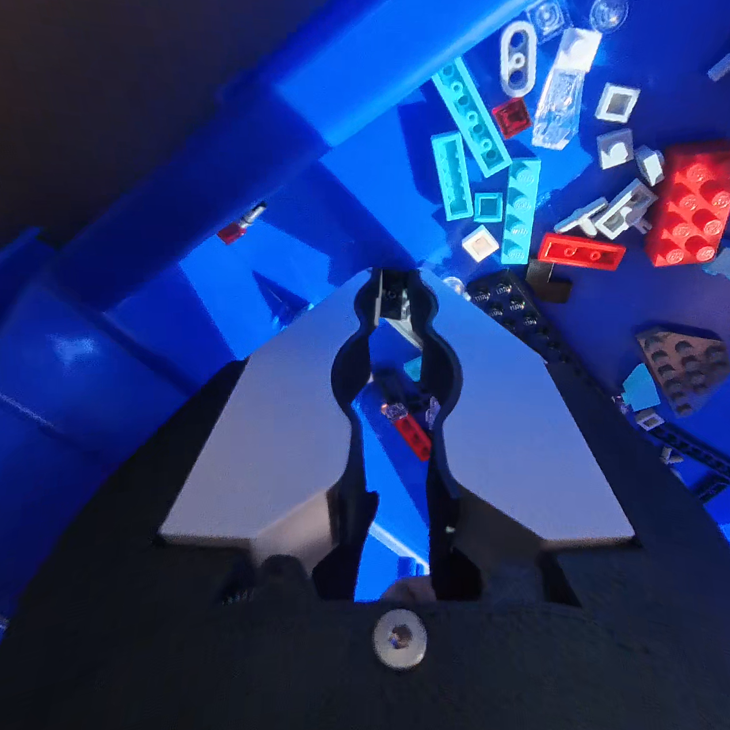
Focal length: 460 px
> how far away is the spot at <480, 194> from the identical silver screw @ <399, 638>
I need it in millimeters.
111
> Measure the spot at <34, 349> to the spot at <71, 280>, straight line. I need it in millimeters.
16
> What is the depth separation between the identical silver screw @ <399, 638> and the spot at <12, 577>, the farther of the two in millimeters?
34
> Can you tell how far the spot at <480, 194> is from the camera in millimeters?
127
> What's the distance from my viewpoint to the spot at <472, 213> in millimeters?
129
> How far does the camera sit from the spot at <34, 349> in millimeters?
101
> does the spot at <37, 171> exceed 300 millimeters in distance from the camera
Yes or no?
no
